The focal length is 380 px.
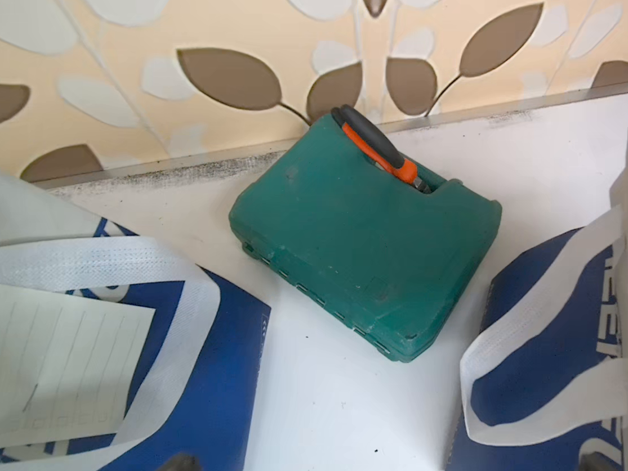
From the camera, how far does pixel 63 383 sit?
22.3 centimetres

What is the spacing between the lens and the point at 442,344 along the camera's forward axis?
36.7 centimetres

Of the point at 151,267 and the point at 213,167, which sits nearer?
the point at 151,267

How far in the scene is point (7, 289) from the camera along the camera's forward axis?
0.667ft

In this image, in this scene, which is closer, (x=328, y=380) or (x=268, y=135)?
(x=328, y=380)

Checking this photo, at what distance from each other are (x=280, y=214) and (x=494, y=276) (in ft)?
0.757

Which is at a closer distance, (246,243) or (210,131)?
(246,243)

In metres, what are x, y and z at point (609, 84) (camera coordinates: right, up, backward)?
(0.468, 0.226, -0.534)

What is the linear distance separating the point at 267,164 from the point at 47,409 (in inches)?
13.32

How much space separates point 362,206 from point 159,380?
23.1 centimetres

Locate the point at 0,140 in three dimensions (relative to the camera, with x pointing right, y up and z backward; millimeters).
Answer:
(-336, 96, -500)

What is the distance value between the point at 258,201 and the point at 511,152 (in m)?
0.335

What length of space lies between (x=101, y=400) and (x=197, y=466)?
0.550 feet

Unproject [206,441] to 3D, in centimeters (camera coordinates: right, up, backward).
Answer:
(-7.1, -13.4, -27.2)

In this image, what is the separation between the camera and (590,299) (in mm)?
204

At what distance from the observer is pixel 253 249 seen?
1.362ft

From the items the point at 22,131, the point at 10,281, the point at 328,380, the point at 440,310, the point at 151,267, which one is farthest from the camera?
the point at 22,131

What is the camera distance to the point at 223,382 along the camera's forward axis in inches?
11.46

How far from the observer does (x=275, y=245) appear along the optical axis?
1.267ft

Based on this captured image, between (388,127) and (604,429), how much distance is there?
1.408 ft

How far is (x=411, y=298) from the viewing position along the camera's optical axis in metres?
0.337

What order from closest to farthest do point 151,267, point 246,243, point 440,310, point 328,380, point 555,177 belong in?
point 151,267, point 440,310, point 328,380, point 246,243, point 555,177

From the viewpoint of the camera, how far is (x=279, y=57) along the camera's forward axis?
0.451 m
